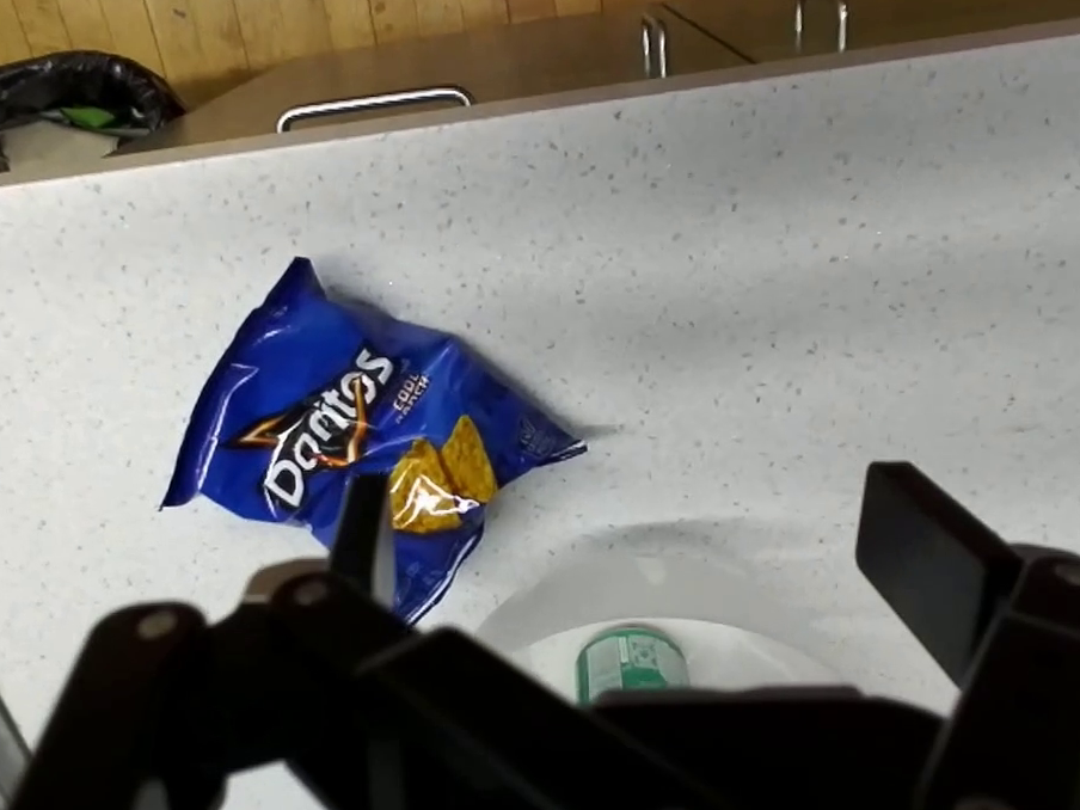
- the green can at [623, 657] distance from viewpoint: 420mm
